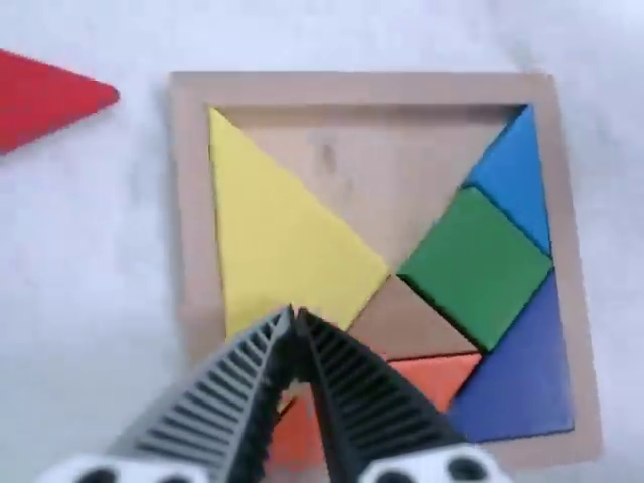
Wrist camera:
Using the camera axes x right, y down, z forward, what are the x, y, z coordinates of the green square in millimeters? (47, 8, 139)
